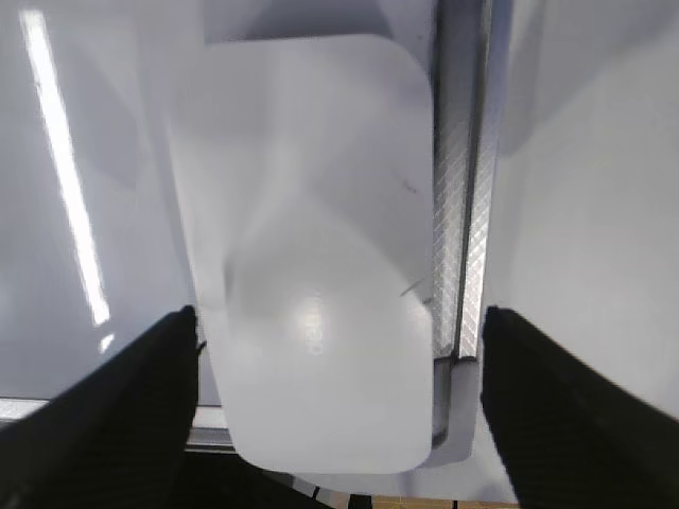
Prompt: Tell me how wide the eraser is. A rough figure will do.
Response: 60 mm

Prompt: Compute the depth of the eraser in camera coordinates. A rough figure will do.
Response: 127 mm

